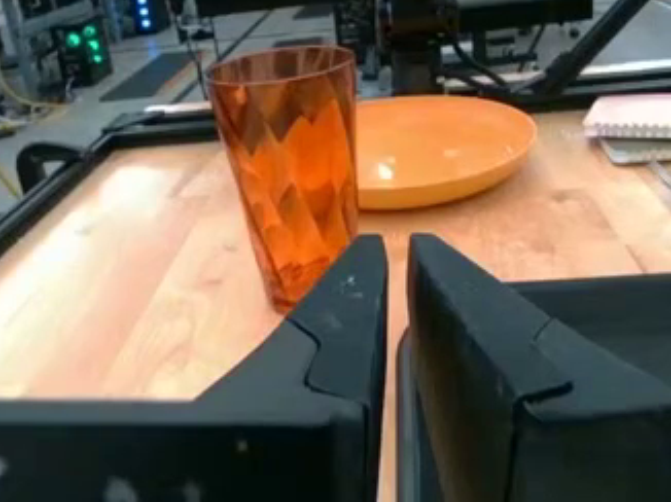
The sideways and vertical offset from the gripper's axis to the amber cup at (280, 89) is 3.9 centimeters to the left and 3.0 centimeters down.
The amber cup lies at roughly 35.3 centimeters from the camera.
